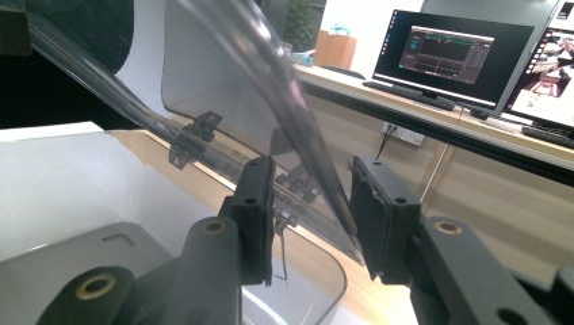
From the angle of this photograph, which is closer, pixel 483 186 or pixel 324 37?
pixel 483 186

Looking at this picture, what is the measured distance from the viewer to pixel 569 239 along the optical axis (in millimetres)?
1032

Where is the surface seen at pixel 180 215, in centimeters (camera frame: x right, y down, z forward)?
(-9.3, 4.7, 25.7)

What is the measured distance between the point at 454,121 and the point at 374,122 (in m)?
0.308

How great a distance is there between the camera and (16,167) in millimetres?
209

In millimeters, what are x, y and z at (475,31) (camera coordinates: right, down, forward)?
(852, -586, 1313)

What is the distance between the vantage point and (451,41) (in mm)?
1374

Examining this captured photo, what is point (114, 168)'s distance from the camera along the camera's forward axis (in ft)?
0.873

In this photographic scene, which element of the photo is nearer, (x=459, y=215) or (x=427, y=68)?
(x=459, y=215)

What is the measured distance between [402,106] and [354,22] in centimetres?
317.8

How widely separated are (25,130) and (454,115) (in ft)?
4.279

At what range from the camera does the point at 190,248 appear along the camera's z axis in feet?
0.202

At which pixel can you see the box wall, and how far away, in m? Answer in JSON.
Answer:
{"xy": [81, 264], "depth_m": 0.239}

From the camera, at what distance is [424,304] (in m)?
0.066

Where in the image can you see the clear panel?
(271, 75)

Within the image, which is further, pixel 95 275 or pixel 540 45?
pixel 540 45

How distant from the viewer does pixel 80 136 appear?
0.238 metres

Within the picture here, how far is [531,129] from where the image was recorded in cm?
119.7

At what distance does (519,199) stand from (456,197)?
0.665 ft
